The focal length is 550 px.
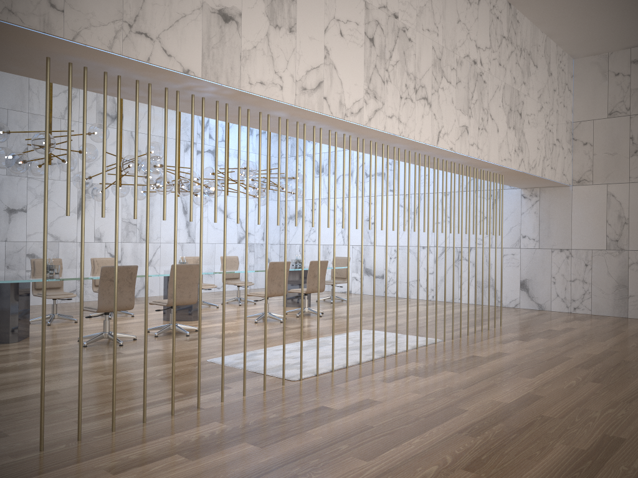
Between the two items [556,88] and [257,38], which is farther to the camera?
[556,88]

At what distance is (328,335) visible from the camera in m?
7.85

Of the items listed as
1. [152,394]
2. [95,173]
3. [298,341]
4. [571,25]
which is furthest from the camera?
[95,173]

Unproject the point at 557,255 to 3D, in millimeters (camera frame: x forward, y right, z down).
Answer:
(11029, 4757, 330)

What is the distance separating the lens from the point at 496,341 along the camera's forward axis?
754 cm

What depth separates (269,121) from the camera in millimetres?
4901

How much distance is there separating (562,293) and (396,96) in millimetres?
6884

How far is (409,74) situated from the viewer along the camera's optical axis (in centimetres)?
620

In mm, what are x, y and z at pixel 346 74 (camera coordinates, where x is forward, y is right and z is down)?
(5310, 260, -1584)

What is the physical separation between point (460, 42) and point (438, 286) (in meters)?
6.71

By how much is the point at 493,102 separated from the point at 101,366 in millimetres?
6191

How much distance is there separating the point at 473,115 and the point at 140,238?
8181 mm

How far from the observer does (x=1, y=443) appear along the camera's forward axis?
3.54m

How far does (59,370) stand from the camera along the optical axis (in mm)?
5545

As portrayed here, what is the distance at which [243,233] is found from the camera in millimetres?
14961

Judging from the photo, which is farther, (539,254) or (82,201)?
(539,254)

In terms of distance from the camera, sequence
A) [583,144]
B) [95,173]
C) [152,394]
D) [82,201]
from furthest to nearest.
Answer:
[95,173] > [583,144] > [152,394] > [82,201]

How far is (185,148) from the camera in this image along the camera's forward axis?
13505 mm

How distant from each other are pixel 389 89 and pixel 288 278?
5.94 m

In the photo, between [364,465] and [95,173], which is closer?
[364,465]

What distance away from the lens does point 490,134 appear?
25.8ft

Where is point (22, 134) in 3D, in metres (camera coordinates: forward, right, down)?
(10.63, -5.71, -2.02)

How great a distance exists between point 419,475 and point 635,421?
210cm
